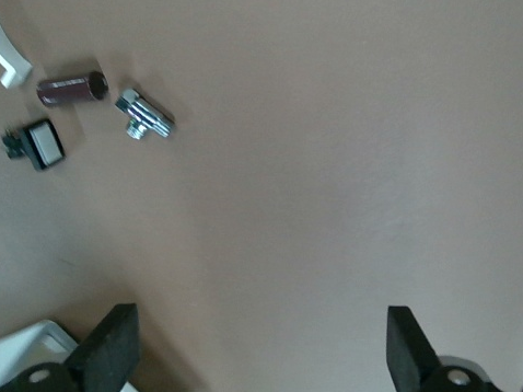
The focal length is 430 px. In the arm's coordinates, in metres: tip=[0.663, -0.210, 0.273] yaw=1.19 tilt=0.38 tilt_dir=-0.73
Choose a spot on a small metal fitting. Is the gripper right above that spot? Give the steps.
Small metal fitting: at (146, 117)
Spot straight below the gripper: (315, 111)
Gap right in the image: about -0.167 m
Gap up in the image: about -0.005 m
Image right, in the arm's axes = (cos(yaw), sin(yaw)) = (cos(1.19), sin(1.19)) = (0.372, 0.928)
Image up, in the arm's axes = (-sin(yaw), cos(yaw)) = (-0.928, 0.372)
Move = gap right * image right + gap up * image up = -0.167 * (0.372, 0.928) + (-0.005) * (-0.928, 0.372) = (-0.057, -0.157) m
New position = tip + move = (0.663, -0.210) + (-0.057, -0.157) = (0.606, -0.367) m
Distance to move = sqrt((-0.057)^2 + (-0.157)^2) = 0.167 m
Lined up (within 0.02 m)? 0.167 >= 0.02, so no
